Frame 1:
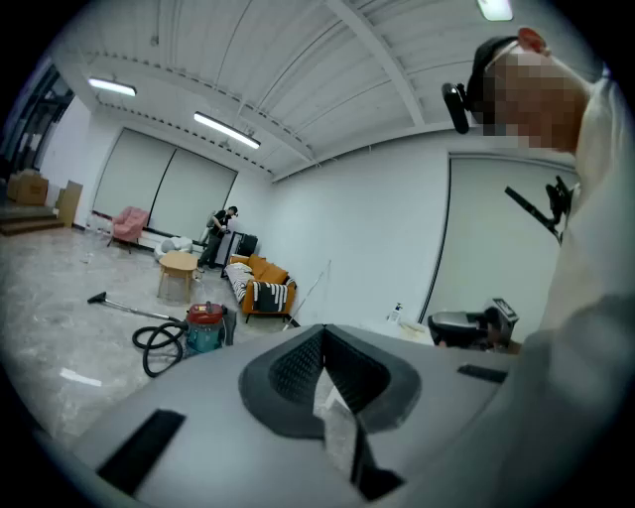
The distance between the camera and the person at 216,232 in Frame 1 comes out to 295 centimetres.
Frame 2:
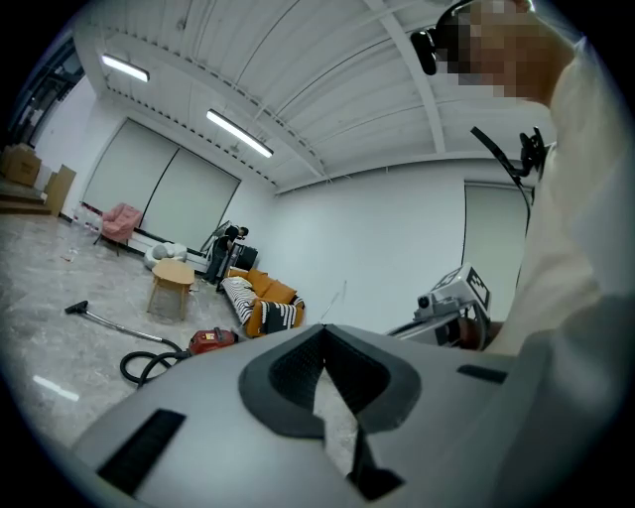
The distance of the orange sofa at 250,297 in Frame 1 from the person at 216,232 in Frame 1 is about 215 centimetres.
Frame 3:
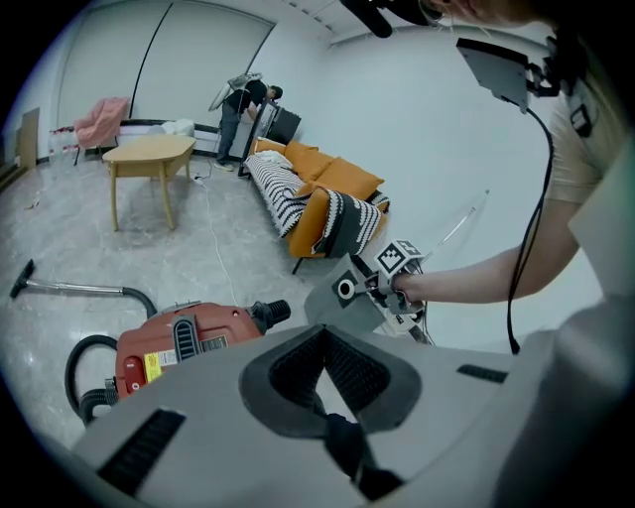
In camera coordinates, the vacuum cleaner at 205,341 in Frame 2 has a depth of 71 centimetres.
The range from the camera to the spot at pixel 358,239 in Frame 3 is 95 centimetres.
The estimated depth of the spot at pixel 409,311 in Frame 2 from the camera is 120 centimetres.
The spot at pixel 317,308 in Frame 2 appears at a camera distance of 189 centimetres.
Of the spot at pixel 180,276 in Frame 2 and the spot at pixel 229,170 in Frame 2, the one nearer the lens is the spot at pixel 180,276 in Frame 2.
